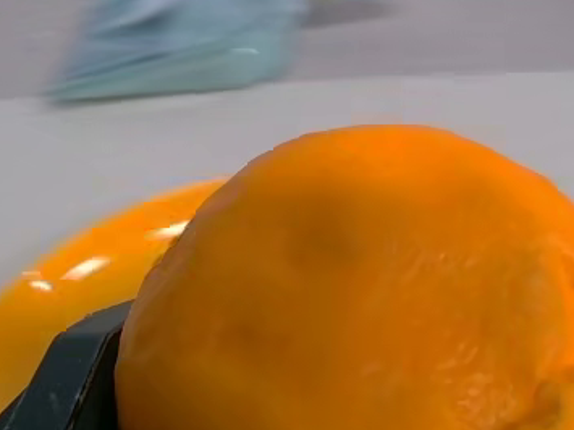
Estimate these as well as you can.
Question: Estimate, in the real 3D scene, the distance from the spot at (274, 183) to the spot at (83, 246). Measure in millimeters.
Answer: 149 mm

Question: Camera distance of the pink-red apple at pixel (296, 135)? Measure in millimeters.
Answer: I can't spot any pink-red apple.

